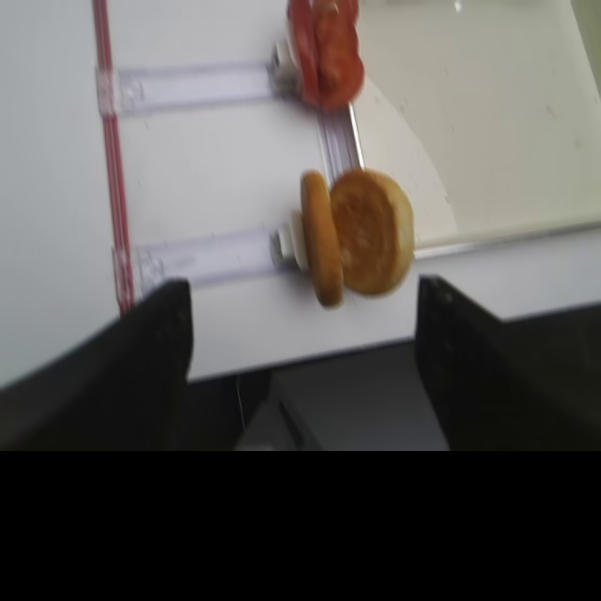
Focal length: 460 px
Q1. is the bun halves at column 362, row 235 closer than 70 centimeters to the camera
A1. yes

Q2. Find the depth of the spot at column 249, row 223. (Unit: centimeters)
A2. 35.4 centimeters

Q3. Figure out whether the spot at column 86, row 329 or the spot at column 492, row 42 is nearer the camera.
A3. the spot at column 86, row 329

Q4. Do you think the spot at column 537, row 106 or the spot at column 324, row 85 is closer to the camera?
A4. the spot at column 324, row 85

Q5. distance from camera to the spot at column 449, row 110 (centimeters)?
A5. 39.6 centimeters

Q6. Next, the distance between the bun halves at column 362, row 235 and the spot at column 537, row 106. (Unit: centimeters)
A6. 22.1 centimeters

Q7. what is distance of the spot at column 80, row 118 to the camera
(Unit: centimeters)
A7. 35.0 centimeters

